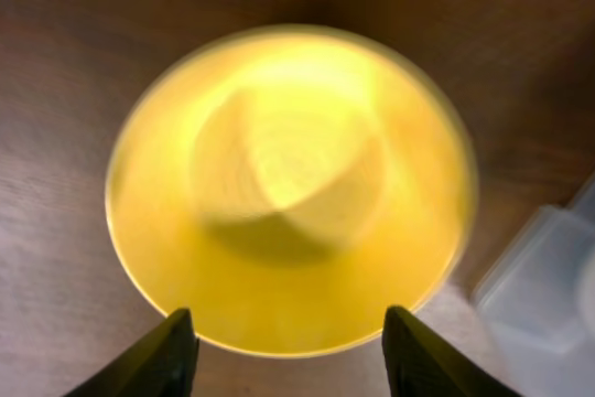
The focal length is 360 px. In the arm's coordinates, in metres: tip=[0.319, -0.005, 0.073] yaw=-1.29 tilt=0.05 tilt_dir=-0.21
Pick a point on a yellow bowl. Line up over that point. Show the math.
Yellow bowl: pixel (290, 183)
Where the gripper would land: (288, 203)
Error right in the image ≈ 0.001 m
Error up in the image ≈ 0.009 m
Image right, in the arm's axes = (cos(yaw), sin(yaw)) = (cos(-1.29), sin(-1.29)) = (0.277, -0.961)
Image up, in the arm's axes = (-sin(yaw), cos(yaw)) = (0.961, 0.277)
Move = error right × image right + error up × image up = 0.001 × (0.277, -0.961) + 0.009 × (0.961, 0.277) = (0.009, 0.002) m
New position = tip + move = (0.319, -0.005) + (0.009, 0.002) = (0.328, -0.003) m
Length of the move = √(0.009² + 0.002²) = 0.009 m
Lined up before moving (within 0.02 m)? 0.009 < 0.02, so yes
